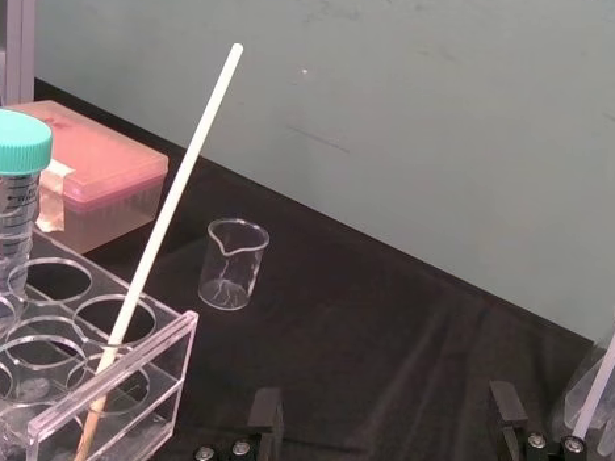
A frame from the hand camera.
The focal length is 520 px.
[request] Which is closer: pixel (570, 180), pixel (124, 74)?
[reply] pixel (570, 180)
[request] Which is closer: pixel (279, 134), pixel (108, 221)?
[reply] pixel (108, 221)
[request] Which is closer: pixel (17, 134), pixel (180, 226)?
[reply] pixel (17, 134)
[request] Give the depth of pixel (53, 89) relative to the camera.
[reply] 58.8 centimeters
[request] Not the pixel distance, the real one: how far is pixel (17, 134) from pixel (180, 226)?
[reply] 21.7 centimeters
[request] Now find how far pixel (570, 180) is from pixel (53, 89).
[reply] 64.2 centimeters
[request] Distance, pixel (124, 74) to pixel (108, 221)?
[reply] 61.6 centimeters
